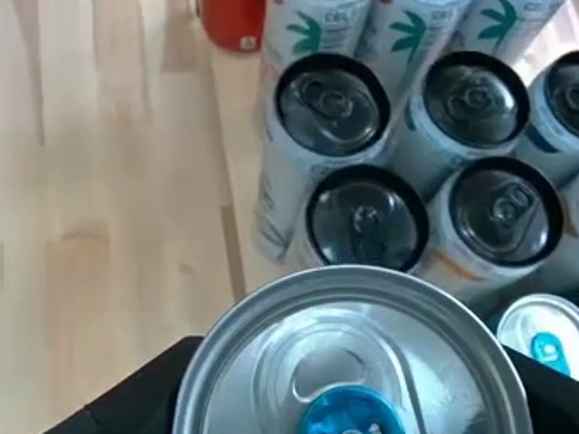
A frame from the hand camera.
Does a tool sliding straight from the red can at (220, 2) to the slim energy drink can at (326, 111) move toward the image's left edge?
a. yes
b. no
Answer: b
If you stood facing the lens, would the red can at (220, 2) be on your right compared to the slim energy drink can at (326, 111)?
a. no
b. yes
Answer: b
